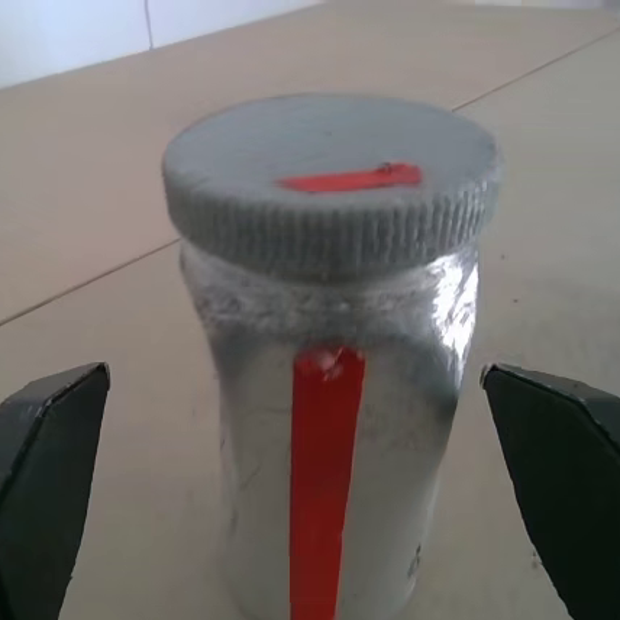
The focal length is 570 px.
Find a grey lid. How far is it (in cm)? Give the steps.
Location: (225, 165)
Opposite edges: (165, 186), (497, 186)
Apparent span = 497 - 165 = 332 px
Actual span: about 4.3 cm
Distance = focal length * actual span / apparent span = 570 * 4.3 / 332 = 7.4 cm
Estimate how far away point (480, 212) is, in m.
0.073
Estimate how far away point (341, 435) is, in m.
0.087
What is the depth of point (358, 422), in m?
0.085
